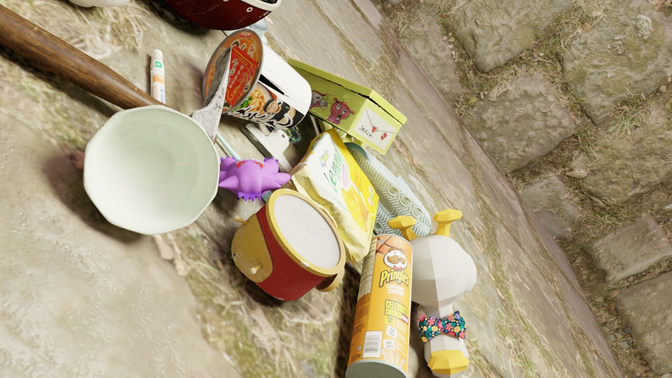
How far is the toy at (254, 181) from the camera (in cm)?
59.4
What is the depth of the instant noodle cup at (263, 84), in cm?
70.5
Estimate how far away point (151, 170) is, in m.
0.426
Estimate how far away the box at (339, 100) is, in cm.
85.7
